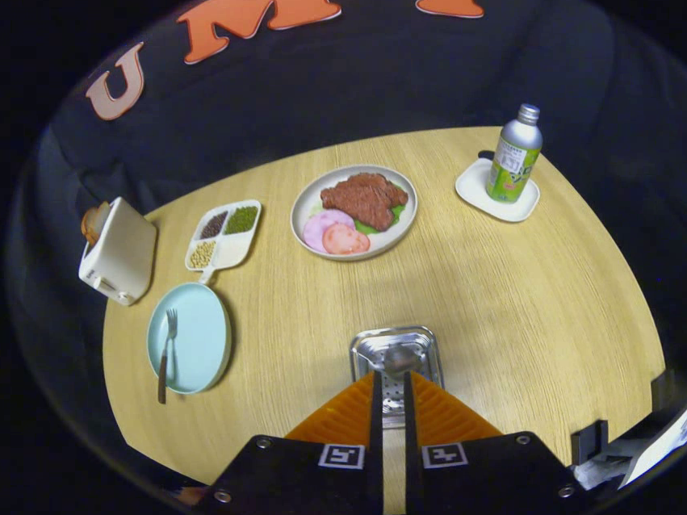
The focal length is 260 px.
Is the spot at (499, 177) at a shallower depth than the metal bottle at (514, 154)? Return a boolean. False
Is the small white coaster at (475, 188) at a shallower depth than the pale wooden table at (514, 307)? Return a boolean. False
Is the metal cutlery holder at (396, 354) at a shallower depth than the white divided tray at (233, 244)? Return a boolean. True
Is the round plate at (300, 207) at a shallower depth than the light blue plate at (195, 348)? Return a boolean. False
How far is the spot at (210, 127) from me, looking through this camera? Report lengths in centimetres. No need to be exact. 56 cm
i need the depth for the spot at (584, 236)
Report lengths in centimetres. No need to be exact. 31 cm
